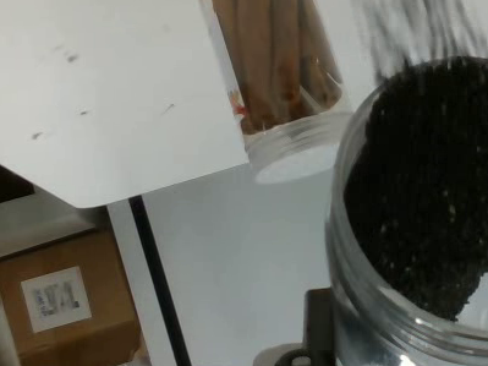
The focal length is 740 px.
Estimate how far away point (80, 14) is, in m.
0.42
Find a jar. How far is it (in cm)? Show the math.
Pixel: (277, 63)
Endpoints: (222, 72), (326, 41)
Span in pixels = sqrt((326 - 222)**2 + (72 - 41)**2) = 109 px
Actual span ~ 5.9 cm
Distance from the camera = focal length * actual span / span in pixels = 740 * 5.9 / 109 = 40.1 cm
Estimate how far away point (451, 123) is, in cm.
17.7
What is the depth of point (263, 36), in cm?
38.9
